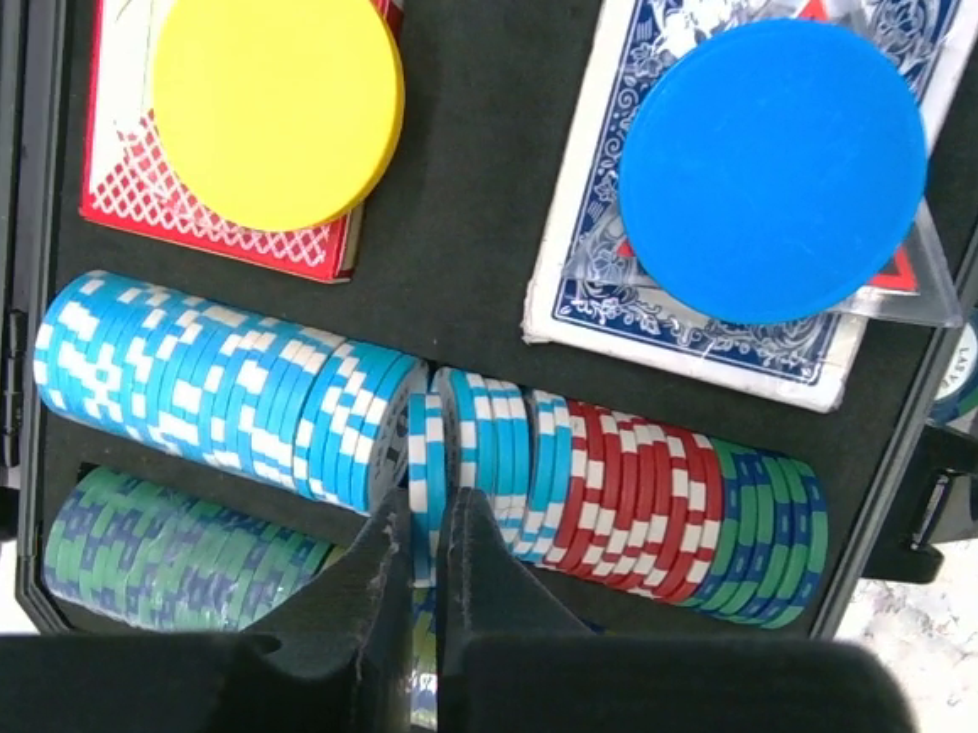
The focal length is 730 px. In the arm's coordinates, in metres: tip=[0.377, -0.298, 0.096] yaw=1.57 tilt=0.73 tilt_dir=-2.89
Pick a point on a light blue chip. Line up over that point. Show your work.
Light blue chip: pixel (434, 456)
Where the gripper would land: (464, 476)
Offset right in the picture ≈ 0.003 m
Offset up in the picture ≈ 0.013 m
Picture right, in the arm's axes = (cos(yaw), sin(yaw)) = (cos(1.57), sin(1.57)) = (0.001, 1.000)
Picture up, in the arm's axes = (-sin(yaw), cos(yaw)) = (-1.000, 0.001)
Move = offset right * picture right + offset up * picture up = 0.003 * (0.001, 1.000) + 0.013 * (-1.000, 0.001) = (-0.013, 0.003) m
Target = tip + move = (0.377, -0.298) + (-0.013, 0.003) = (0.364, -0.295) m
Length of the move = sqrt((-0.013)^2 + 0.003^2) = 0.013 m
Lined up already (within 0.02 m)? 0.013 < 0.02, so yes
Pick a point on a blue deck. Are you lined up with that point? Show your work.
Blue deck: pixel (598, 289)
Where the gripper would land: (464, 476)
Offset right in the picture ≈ 0.030 m
Offset up in the picture ≈ 0.043 m
Picture right, in the arm's axes = (cos(yaw), sin(yaw)) = (cos(1.57), sin(1.57)) = (0.001, 1.000)
Picture up, in the arm's axes = (-sin(yaw), cos(yaw)) = (-1.000, 0.001)
Move = offset right * picture right + offset up * picture up = 0.030 * (0.001, 1.000) + 0.043 * (-1.000, 0.001) = (-0.043, 0.030) m
Target = tip + move = (0.377, -0.298) + (-0.043, 0.030) = (0.334, -0.268) m
Length of the move = sqrt((-0.043)^2 + 0.030^2) = 0.052 m
Lined up (within 0.02 m)? 0.052 >= 0.02, so no
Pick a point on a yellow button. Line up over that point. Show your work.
Yellow button: pixel (276, 103)
Where the gripper would land: (464, 476)
Offset right in the picture ≈ -0.029 m
Offset up in the picture ≈ 0.078 m
Picture right, in the arm's axes = (cos(yaw), sin(yaw)) = (cos(1.57), sin(1.57)) = (0.001, 1.000)
Picture up, in the arm's axes = (-sin(yaw), cos(yaw)) = (-1.000, 0.001)
Move = offset right * picture right + offset up * picture up = -0.029 * (0.001, 1.000) + 0.078 * (-1.000, 0.001) = (-0.078, -0.029) m
Target = tip + move = (0.377, -0.298) + (-0.078, -0.029) = (0.299, -0.327) m
Length of the move = sqrt((-0.078)^2 + (-0.029)^2) = 0.083 m
Lined up already (within 0.02 m)? 0.083 >= 0.02, so no
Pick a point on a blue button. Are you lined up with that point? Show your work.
Blue button: pixel (772, 169)
Where the gripper would land: (464, 476)
Offset right in the picture ≈ 0.060 m
Offset up in the picture ≈ 0.063 m
Picture right, in the arm's axes = (cos(yaw), sin(yaw)) = (cos(1.57), sin(1.57)) = (0.001, 1.000)
Picture up, in the arm's axes = (-sin(yaw), cos(yaw)) = (-1.000, 0.001)
Move = offset right * picture right + offset up * picture up = 0.060 * (0.001, 1.000) + 0.063 * (-1.000, 0.001) = (-0.063, 0.060) m
Target = tip + move = (0.377, -0.298) + (-0.063, 0.060) = (0.314, -0.238) m
Length of the move = sqrt((-0.063)^2 + 0.060^2) = 0.087 m
Lined up (within 0.02 m)? 0.087 >= 0.02, so no
